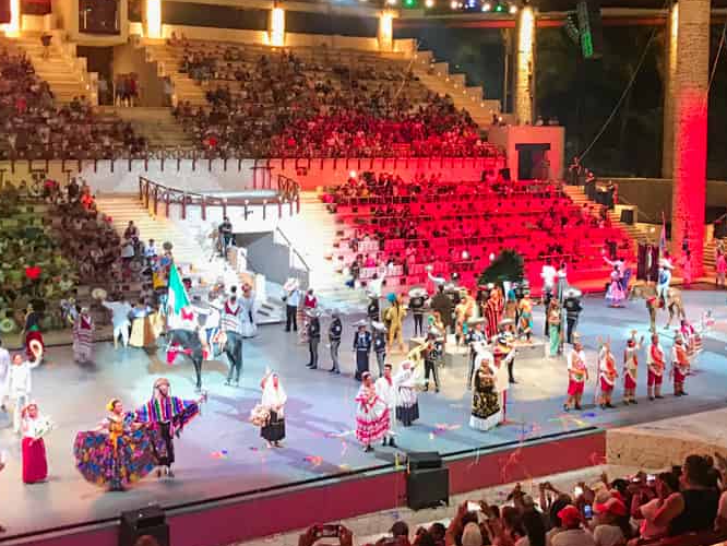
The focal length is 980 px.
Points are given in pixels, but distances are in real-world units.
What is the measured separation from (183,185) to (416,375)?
492 inches

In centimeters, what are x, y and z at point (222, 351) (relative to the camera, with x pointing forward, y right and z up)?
(1603, -229, -125)

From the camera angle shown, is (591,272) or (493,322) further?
(591,272)

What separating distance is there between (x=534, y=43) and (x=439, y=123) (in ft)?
17.5

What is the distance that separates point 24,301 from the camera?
18305 mm

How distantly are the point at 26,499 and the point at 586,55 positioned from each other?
23.3 meters

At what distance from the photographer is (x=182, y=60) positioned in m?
31.3

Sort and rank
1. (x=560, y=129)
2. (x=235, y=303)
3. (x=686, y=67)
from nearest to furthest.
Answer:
1. (x=235, y=303)
2. (x=686, y=67)
3. (x=560, y=129)

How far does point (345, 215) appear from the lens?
25.3 meters

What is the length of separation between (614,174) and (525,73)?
8.55 metres

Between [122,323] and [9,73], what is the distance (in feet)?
42.3

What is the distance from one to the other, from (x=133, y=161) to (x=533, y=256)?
10.6m

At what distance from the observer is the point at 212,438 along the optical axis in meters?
12.3

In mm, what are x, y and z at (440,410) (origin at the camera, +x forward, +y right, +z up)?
(13754, 1067, -1887)

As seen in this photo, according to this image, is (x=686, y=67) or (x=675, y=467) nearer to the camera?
(x=675, y=467)

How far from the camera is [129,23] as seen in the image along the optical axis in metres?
31.5

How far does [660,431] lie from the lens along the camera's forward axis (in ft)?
42.4

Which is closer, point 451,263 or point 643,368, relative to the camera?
point 643,368

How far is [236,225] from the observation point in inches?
926

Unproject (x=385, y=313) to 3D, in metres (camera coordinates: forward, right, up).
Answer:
(17.04, 0.39, -0.70)

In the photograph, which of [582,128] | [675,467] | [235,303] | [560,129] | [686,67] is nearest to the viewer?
[675,467]

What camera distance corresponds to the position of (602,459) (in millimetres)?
12811

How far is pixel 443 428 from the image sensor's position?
42.1 feet
